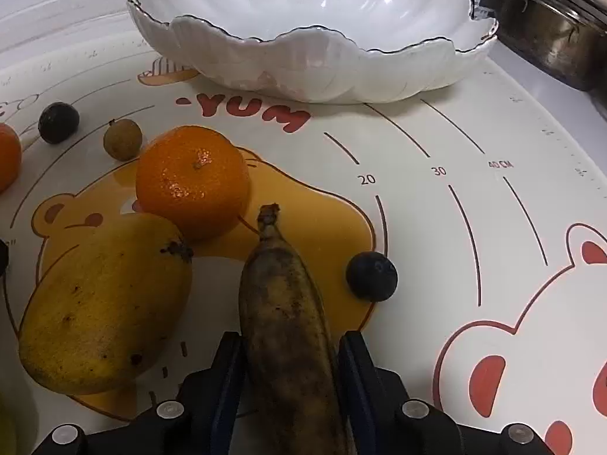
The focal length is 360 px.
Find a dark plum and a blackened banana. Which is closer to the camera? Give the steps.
Dark plum: pixel (371, 276), depth ~ 14.1 cm
Blackened banana: pixel (292, 348), depth ~ 10.6 cm
Compare the depths: 10.6 < 14.1
Answer: blackened banana
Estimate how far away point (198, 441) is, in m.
0.071
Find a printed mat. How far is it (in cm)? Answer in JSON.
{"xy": [578, 196], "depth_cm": 20.7}
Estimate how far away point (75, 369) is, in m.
0.093
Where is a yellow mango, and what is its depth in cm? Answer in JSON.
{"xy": [105, 307], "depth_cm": 10.0}
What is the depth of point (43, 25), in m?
0.304
